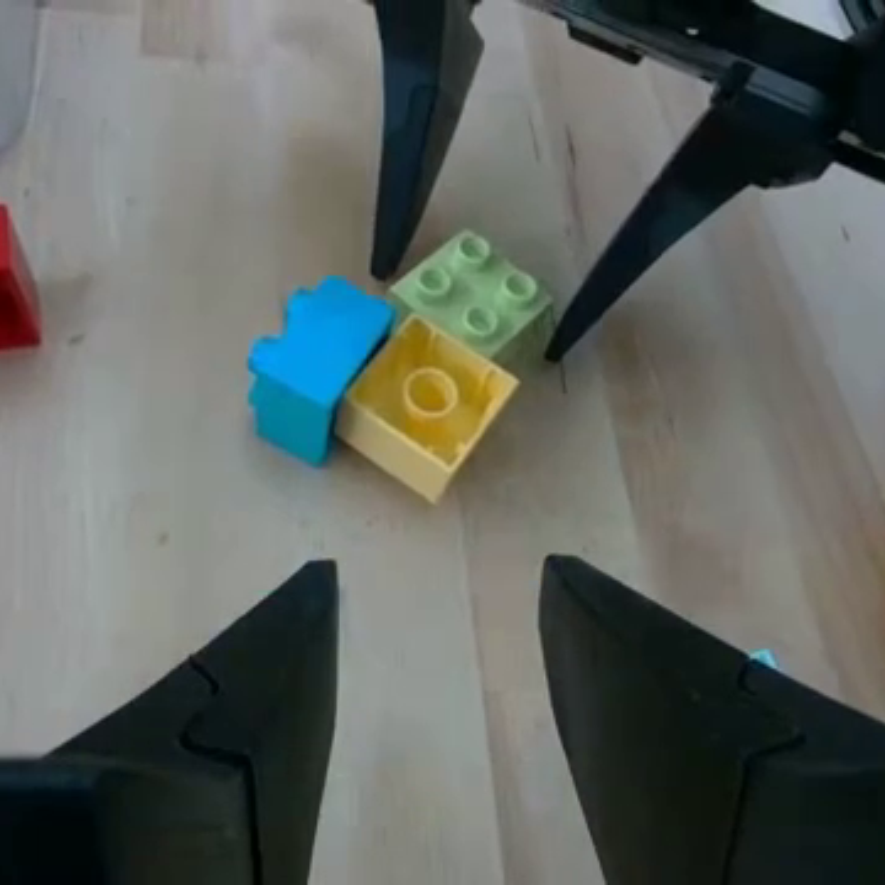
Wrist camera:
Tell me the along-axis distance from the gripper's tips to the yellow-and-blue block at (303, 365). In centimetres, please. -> In the gripper's forward direction, the gap from the tips to the yellow-and-blue block at (303, 365) measures 7.6 centimetres.
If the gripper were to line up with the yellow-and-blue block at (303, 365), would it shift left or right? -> With respect to the fingers, the yellow-and-blue block at (303, 365) is located on the left.
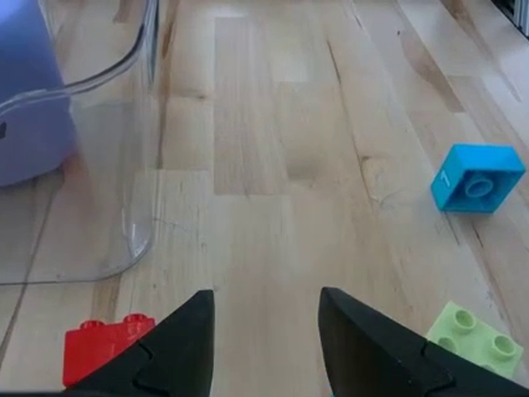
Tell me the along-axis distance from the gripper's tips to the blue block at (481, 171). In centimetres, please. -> In the gripper's forward direction, the gap from the tips to the blue block at (481, 171) measures 10.8 centimetres.
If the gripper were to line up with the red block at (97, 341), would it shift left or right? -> With respect to the fingers, the red block at (97, 341) is located on the left.
